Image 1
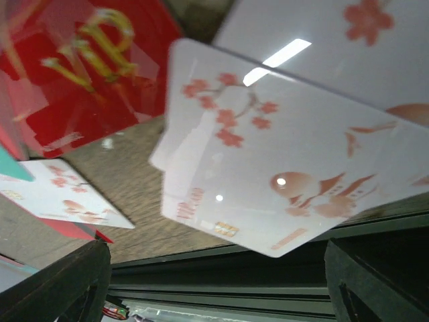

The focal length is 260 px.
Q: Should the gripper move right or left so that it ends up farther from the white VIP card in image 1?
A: left
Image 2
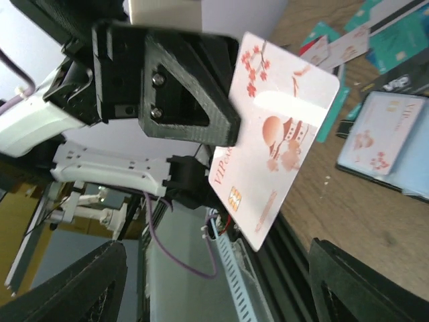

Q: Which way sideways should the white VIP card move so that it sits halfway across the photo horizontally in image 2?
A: left
